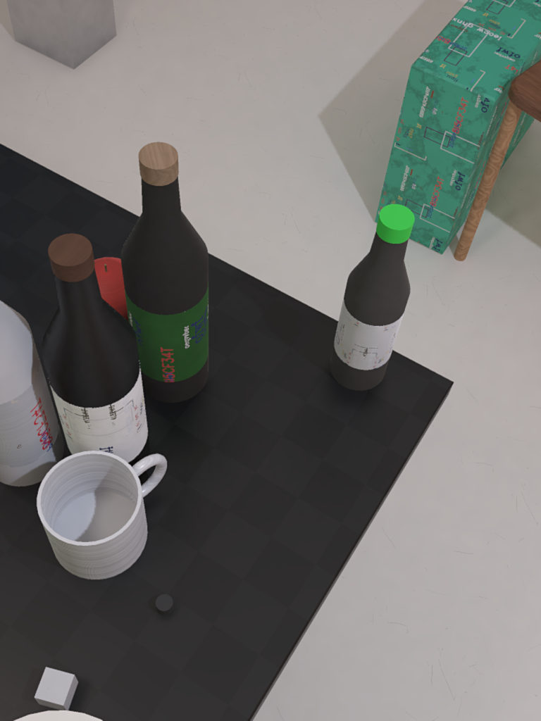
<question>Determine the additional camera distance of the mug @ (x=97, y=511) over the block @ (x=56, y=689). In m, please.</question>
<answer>0.110 m</answer>
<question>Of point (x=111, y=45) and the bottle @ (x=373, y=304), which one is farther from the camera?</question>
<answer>point (x=111, y=45)</answer>
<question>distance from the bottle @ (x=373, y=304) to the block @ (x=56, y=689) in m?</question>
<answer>0.425 m</answer>
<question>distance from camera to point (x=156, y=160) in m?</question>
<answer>0.642 m</answer>
